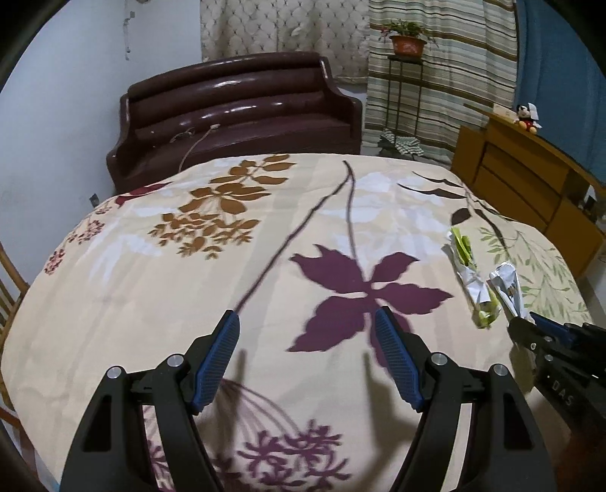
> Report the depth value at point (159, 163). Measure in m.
1.173 m.
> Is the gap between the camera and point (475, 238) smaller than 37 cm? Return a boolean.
True
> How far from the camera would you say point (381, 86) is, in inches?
65.4 in from the camera.
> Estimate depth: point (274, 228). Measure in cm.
22.6 cm.
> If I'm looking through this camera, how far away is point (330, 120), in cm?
Around 161.8 cm.
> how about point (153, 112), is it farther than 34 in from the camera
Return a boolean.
True
